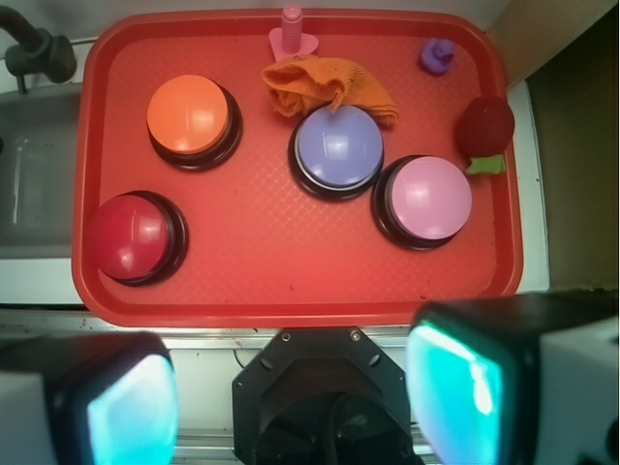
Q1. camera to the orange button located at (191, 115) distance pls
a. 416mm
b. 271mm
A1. b. 271mm

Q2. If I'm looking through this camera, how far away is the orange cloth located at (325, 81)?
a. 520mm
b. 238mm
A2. b. 238mm

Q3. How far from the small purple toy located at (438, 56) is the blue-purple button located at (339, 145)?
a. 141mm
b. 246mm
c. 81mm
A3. a. 141mm

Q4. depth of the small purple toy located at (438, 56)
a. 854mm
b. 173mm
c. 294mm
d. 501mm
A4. c. 294mm

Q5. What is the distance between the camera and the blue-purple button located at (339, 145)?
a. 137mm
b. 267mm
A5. b. 267mm

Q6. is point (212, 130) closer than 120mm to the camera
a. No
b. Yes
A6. a. No

